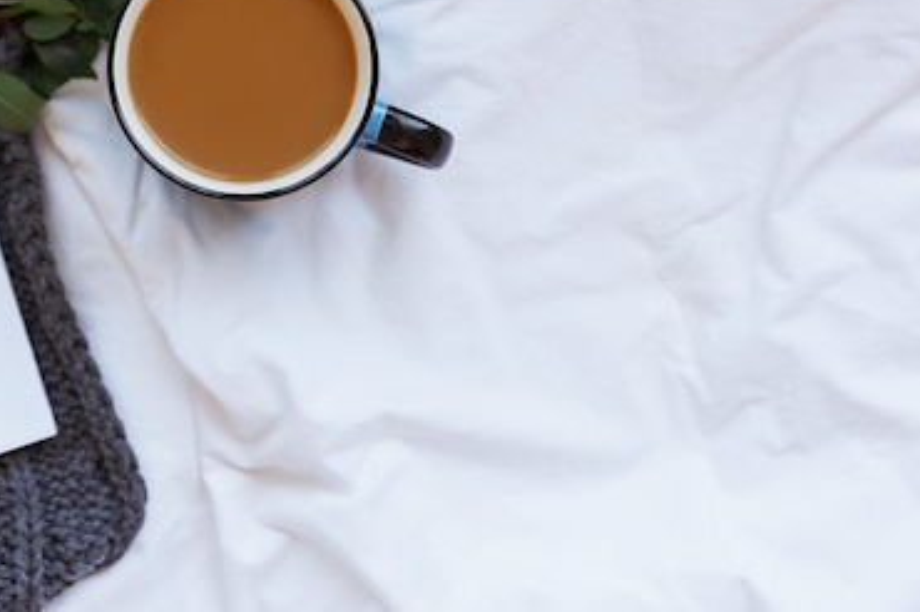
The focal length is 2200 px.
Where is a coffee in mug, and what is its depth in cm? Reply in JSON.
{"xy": [254, 70], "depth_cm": 76.8}
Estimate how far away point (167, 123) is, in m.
0.768
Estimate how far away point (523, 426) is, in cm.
77.8
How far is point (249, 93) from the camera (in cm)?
76.6
